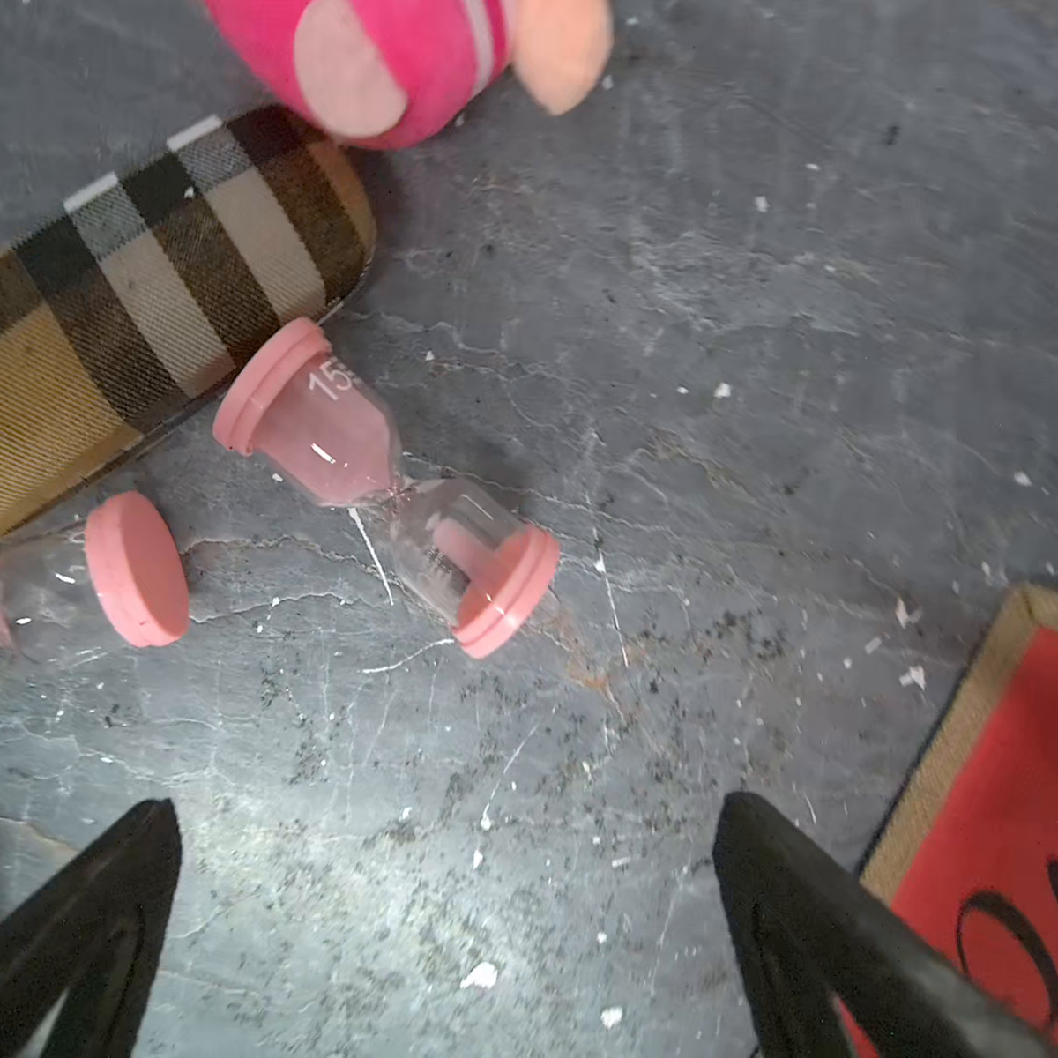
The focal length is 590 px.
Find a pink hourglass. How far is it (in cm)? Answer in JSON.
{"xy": [476, 560], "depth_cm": 18.4}
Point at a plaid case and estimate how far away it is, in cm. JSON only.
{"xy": [70, 350], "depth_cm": 15.6}
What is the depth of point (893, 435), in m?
0.233
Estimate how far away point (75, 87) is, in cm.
19.3
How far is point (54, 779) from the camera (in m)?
0.189
